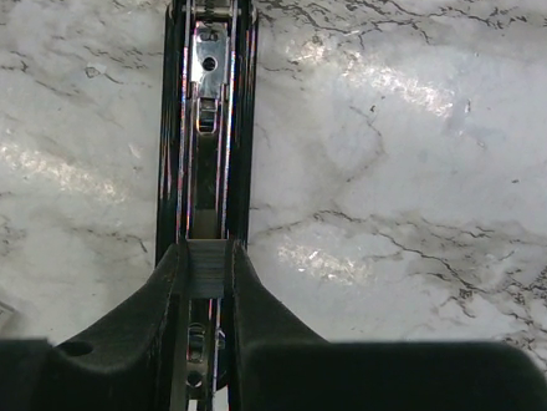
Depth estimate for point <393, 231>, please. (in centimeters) It's roughly 19.8 cm from the lens.
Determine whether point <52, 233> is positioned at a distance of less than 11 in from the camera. Yes.
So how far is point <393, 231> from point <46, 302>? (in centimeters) approx 14.2 cm
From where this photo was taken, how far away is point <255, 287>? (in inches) It's 4.3 in away.
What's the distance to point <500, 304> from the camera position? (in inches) The camera is 8.3 in from point <500, 304>.
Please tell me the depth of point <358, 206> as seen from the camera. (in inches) Its depth is about 7.6 in.
